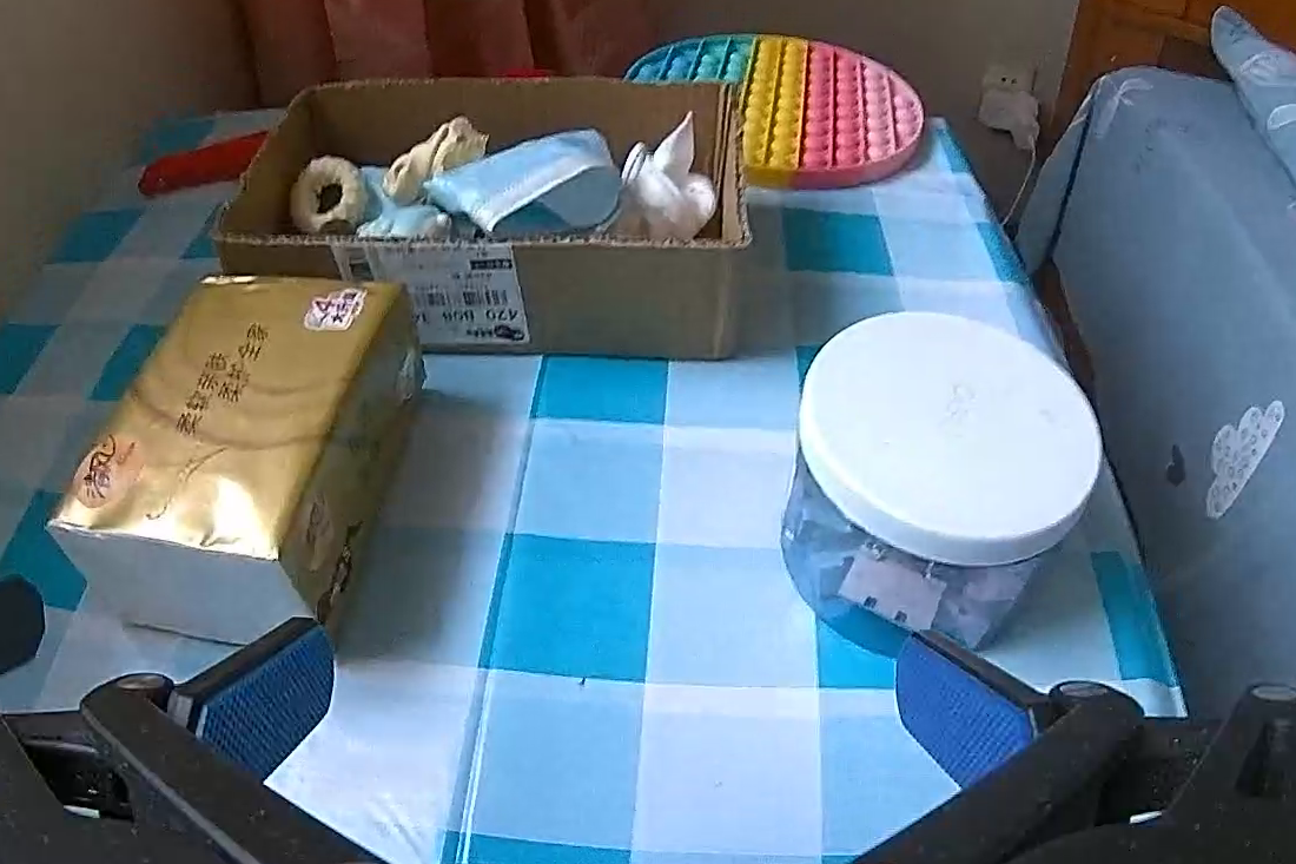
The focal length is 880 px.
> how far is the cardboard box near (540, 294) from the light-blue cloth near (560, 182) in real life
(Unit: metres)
0.046 metres
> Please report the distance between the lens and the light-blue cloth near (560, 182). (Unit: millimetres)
338 millimetres
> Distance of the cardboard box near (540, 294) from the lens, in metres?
0.349 metres
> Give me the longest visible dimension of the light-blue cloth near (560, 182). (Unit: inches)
2.9 inches
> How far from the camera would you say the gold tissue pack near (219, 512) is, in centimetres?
24.6 centimetres
